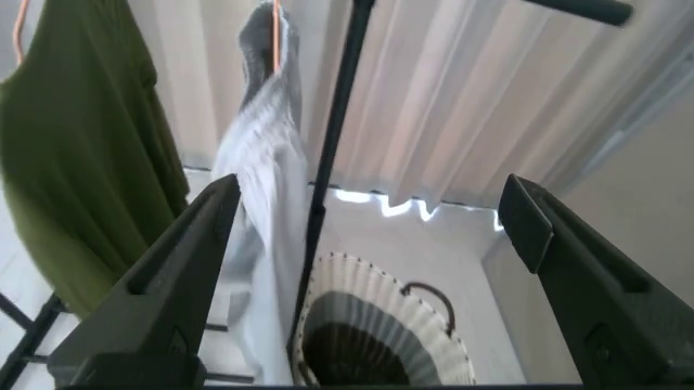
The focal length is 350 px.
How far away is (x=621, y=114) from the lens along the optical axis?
1273 mm

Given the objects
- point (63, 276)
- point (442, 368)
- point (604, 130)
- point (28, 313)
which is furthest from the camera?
point (604, 130)

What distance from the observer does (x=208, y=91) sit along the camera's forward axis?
1278mm

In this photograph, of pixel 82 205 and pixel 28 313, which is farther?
pixel 28 313

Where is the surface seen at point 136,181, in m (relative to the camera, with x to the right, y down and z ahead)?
(-0.339, -0.023, 0.576)

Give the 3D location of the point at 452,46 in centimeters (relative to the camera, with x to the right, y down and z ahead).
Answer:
(33.8, -46.5, 109.7)

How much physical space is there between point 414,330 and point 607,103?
109.8cm

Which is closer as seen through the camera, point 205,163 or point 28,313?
point 28,313

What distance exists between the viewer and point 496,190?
5.453 ft

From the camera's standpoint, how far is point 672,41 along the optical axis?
3.625 feet

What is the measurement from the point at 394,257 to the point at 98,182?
3.869ft

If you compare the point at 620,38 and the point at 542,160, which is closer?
the point at 620,38

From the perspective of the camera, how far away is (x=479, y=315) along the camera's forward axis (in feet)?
4.56

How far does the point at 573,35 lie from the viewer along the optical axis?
1097 mm

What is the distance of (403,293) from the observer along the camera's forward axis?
841 mm

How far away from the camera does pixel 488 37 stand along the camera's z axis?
110.5 centimetres

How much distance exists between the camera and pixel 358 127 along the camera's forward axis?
4.361 feet

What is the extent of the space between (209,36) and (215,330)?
93.4cm

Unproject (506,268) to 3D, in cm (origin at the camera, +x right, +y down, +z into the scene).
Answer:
(67.7, 30.2, 146.8)

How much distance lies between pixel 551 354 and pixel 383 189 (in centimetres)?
89.7

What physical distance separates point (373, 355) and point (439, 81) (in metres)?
0.90

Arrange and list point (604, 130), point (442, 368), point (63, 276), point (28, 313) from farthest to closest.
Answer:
point (604, 130) → point (28, 313) → point (442, 368) → point (63, 276)

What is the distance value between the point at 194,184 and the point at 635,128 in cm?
159.5
